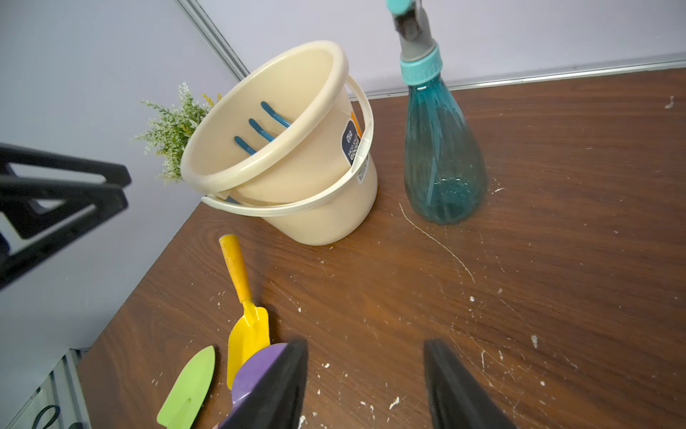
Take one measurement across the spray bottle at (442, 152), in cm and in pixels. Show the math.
Physical size ≈ 19.2 cm
Opposite edges: (430, 30), (449, 223)
Apparent size = √((449 - 430)² + (223 - 30)²) = 194 px
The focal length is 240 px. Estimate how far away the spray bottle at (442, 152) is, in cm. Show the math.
Distance from the camera = focal length × physical size / apparent size = 240 × 19.2 / 194 = 23.8 cm
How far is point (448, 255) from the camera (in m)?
0.286
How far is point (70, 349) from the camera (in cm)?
51.1
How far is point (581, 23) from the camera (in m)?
0.308
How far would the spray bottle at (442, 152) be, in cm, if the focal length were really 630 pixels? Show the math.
Distance from the camera = focal length × physical size / apparent size = 630 × 19.2 / 194 = 62.4 cm
